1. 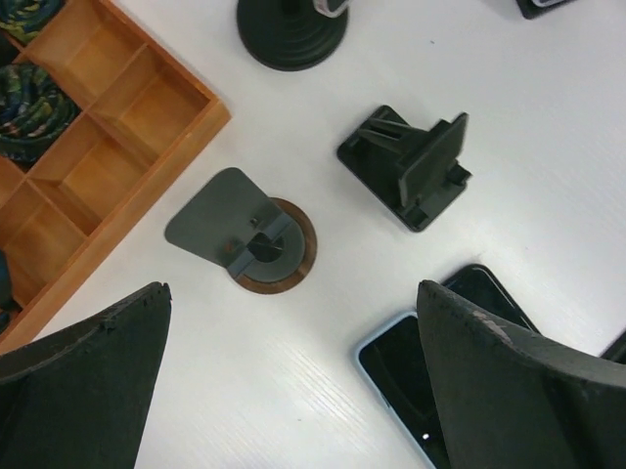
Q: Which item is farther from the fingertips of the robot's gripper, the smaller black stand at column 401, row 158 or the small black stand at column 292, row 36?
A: small black stand
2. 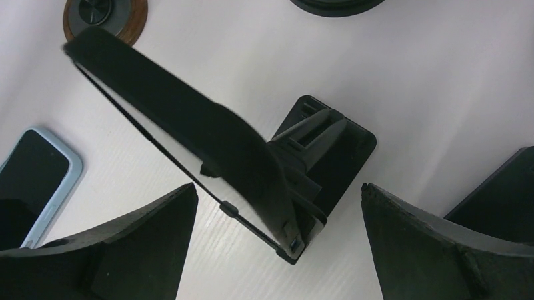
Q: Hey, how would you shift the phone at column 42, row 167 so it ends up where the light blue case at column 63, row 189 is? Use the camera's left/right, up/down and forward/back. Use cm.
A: 2.5 right, then 2.0 down, then 0.6 back
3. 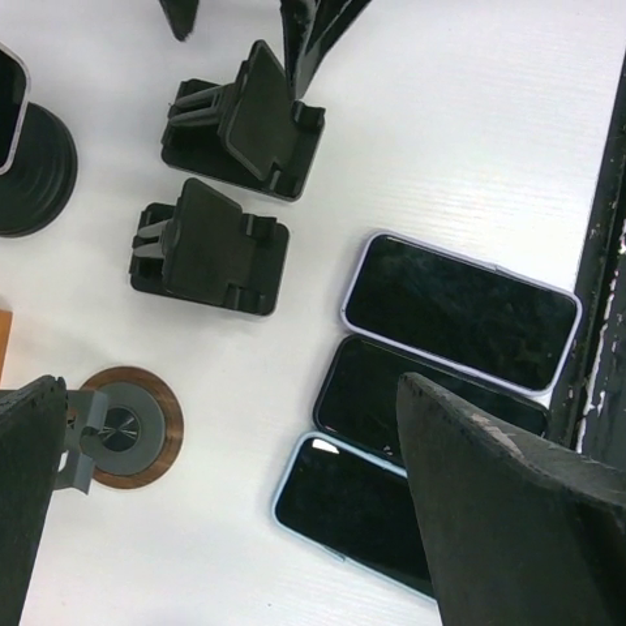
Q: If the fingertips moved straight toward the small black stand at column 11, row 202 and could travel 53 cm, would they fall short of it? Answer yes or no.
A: No
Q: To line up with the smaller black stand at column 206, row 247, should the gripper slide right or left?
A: left
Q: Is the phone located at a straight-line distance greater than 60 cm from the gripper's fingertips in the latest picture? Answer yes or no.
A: No
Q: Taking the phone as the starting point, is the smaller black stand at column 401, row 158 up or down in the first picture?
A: up
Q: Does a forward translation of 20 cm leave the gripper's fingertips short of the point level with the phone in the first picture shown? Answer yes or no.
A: No
